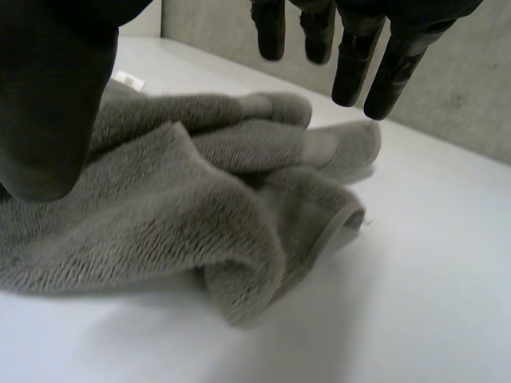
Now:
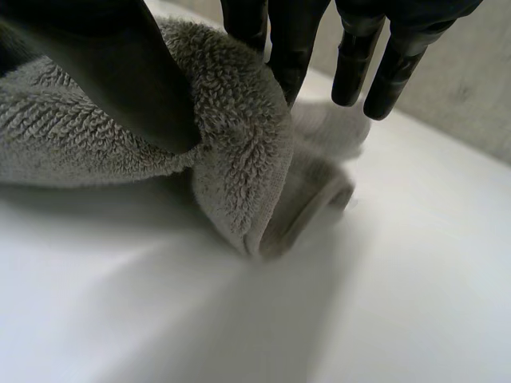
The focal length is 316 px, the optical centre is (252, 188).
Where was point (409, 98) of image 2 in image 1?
[406, 109]
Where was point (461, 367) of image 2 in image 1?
[484, 362]
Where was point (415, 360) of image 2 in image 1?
[442, 359]
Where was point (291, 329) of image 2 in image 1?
[330, 341]
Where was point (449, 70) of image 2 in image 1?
[441, 81]
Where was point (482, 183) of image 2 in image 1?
[485, 186]
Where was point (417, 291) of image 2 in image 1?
[436, 296]
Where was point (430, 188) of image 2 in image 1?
[436, 197]
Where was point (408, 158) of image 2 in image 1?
[412, 169]
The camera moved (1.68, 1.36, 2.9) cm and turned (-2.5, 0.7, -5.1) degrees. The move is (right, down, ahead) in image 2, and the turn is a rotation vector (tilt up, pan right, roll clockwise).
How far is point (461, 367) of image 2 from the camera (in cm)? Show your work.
Match in image 1: (484, 362)
Lens distortion: small
With the camera's turn undone = (484, 362) rotated by (2.5, -0.7, 5.1) degrees = (458, 362)
Shift in y = 362 - 367 = -5 px, too small to triangulate
Depth ~ 18.1 cm
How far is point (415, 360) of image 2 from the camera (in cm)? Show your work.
Match in image 1: (442, 359)
Lens distortion: small
With the camera's turn undone = (442, 359) rotated by (2.5, -0.7, 5.1) degrees = (418, 356)
Shift in y = 356 - 360 = -4 px, too small to triangulate
Depth ~ 17.7 cm
